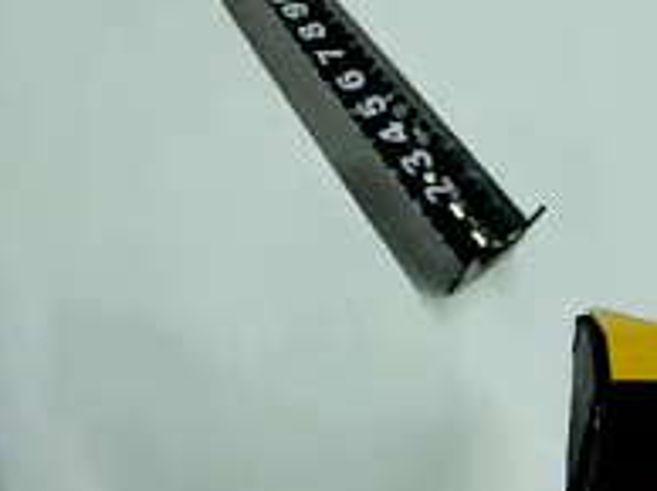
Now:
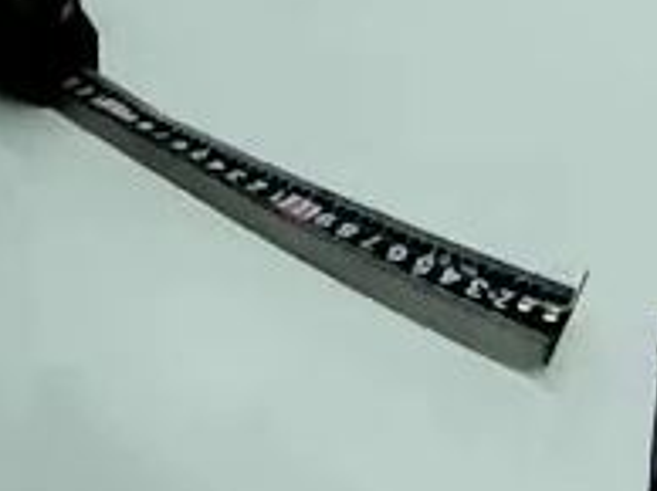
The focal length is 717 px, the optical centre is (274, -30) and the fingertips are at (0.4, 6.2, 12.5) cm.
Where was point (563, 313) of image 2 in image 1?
[497, 243]
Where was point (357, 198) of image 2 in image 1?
out of view
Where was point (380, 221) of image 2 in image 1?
[353, 36]
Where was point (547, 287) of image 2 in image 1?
[496, 200]
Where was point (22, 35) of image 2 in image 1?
out of view
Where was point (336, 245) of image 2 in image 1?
[292, 44]
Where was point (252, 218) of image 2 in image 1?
out of view
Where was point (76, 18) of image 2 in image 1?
out of view
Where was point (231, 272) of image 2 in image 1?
[182, 37]
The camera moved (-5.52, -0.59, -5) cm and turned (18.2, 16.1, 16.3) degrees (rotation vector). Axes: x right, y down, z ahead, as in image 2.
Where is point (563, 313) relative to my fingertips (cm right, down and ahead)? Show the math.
Same point in image 1: (497, 243)
Lens distortion: too large to triangulate
Estimated depth ≈ 19.2 cm
Right of the camera ≈ 9.0 cm
Down from the camera ≈ 10.7 cm
Offset = (right, down, depth) − fingertips = (9.0, 10.7, 19.2) − (0.4, 6.2, 12.5) = (8.6, 4.5, 6.7) cm
Would closing now pinch that exact spot? no
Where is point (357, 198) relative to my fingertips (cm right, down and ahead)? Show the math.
Same point in image 1: out of view, so can't triangulate
Estimated depth ≈ 26.3 cm
Right of the camera ≈ 3.1 cm
Down from the camera ≈ 8.7 cm
Offset = (right, down, depth) − fingertips = (3.1, 8.7, 26.3) − (0.4, 6.2, 12.5) = (2.7, 2.5, 13.8) cm
Would closing now pinch that exact spot? no
